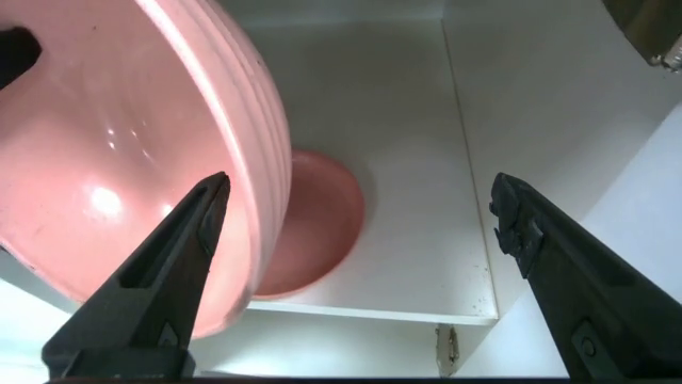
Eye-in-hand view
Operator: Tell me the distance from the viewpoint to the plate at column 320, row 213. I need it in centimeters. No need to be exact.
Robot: About 30 cm.
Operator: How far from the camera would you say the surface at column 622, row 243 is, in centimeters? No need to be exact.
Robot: About 13 cm.
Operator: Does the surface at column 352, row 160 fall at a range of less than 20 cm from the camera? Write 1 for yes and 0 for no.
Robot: 0
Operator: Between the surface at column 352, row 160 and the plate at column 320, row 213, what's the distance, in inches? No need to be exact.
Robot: About 3 in.
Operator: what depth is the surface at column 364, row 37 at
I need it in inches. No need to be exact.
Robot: About 19 in.
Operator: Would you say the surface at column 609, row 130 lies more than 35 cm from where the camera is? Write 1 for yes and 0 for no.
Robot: 0
